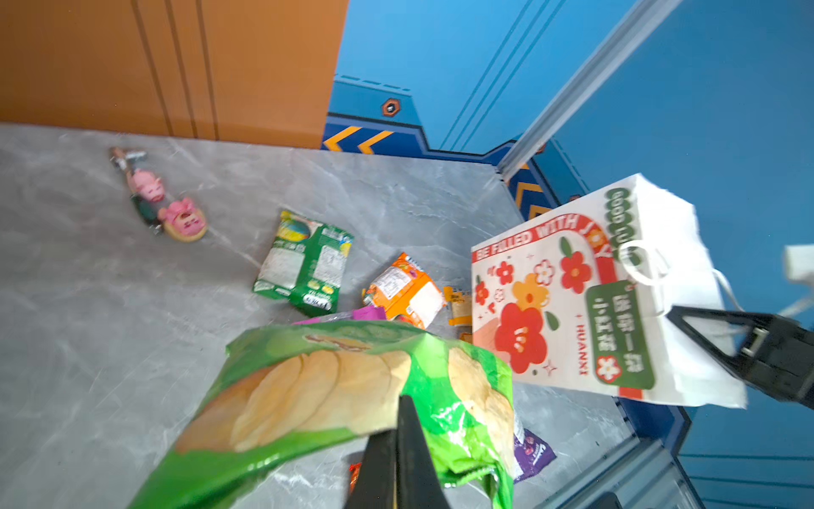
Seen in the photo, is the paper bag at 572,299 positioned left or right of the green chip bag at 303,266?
right
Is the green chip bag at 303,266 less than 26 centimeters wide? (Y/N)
Y
